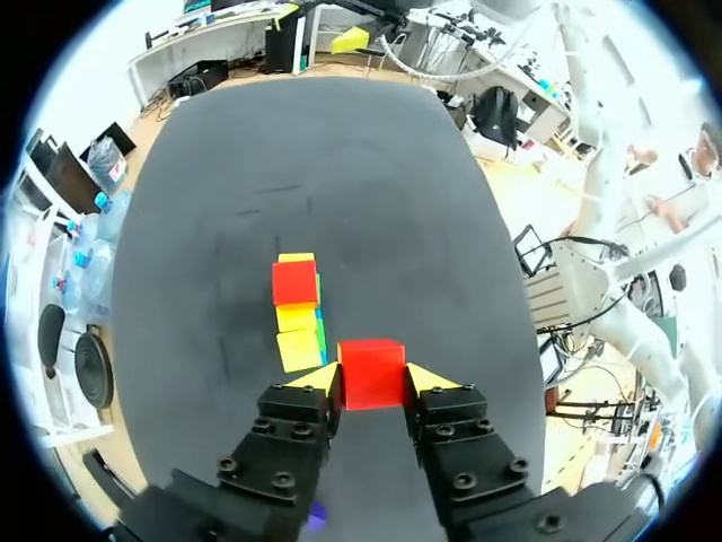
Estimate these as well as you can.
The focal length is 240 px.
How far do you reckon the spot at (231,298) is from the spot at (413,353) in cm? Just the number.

23.1

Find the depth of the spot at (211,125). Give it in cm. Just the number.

31.8

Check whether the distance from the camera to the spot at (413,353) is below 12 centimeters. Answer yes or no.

no

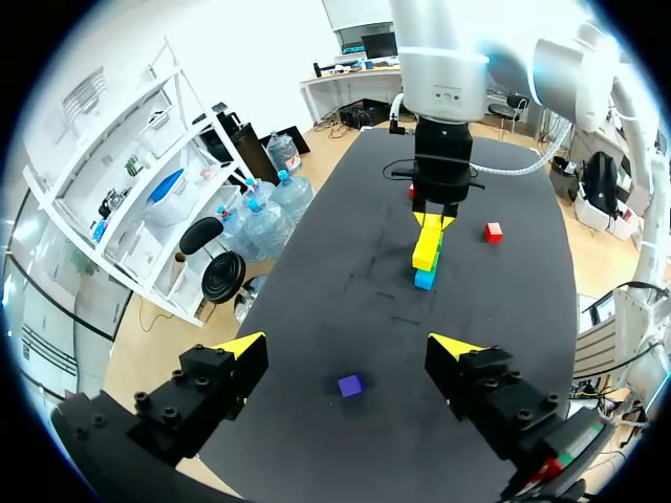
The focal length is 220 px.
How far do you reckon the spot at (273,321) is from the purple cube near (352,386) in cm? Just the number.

21.0

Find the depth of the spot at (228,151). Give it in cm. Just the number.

128.3

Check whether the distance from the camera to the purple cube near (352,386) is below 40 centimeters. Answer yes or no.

yes

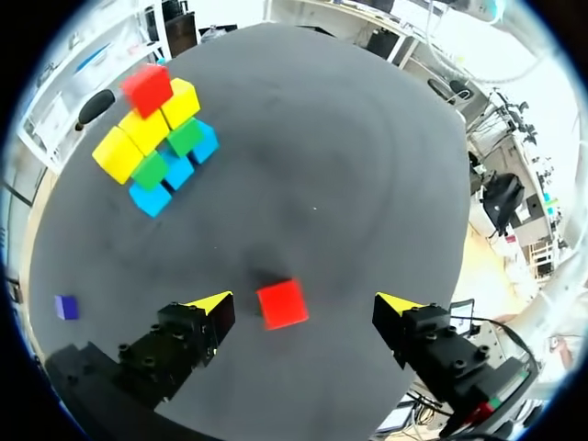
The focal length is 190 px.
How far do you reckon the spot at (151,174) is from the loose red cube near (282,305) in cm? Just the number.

14.9

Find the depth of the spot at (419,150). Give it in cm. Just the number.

24.5

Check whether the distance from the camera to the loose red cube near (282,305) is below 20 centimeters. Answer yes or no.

yes

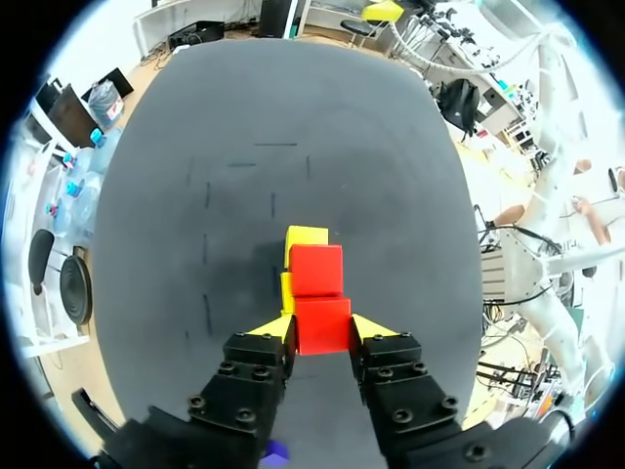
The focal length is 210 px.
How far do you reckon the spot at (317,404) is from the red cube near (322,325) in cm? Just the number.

19.5

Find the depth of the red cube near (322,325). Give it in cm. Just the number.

10.5

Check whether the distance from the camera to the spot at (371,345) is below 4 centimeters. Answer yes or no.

no

